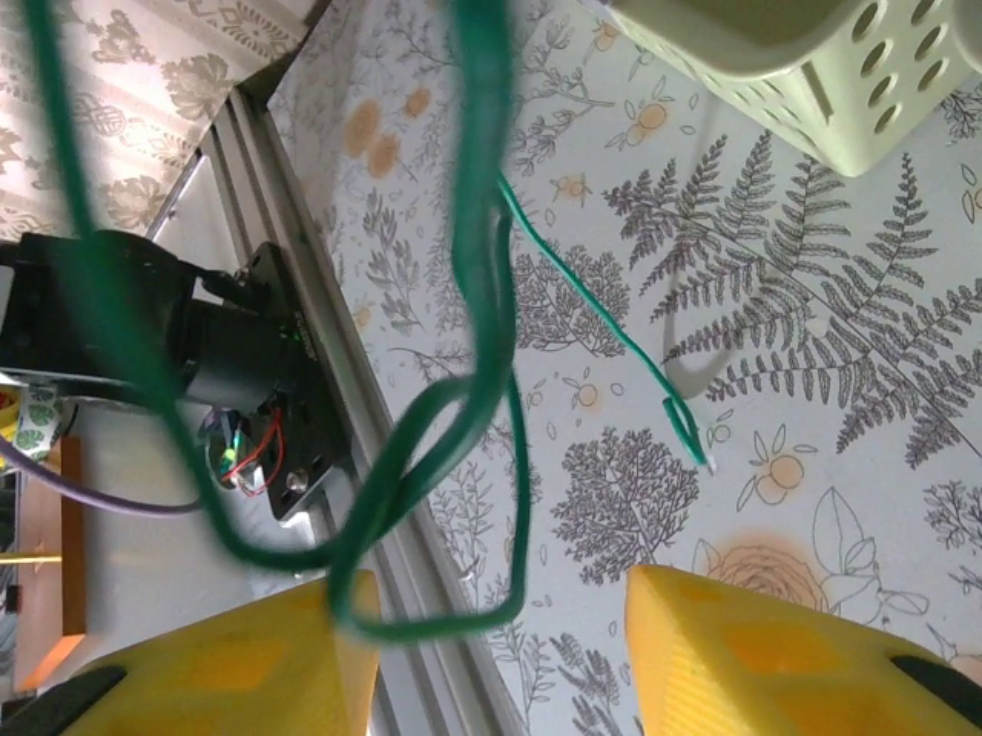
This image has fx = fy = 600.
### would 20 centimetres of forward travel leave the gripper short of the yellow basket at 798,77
No.

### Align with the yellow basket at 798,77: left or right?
right

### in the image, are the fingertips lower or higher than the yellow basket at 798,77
Lower.

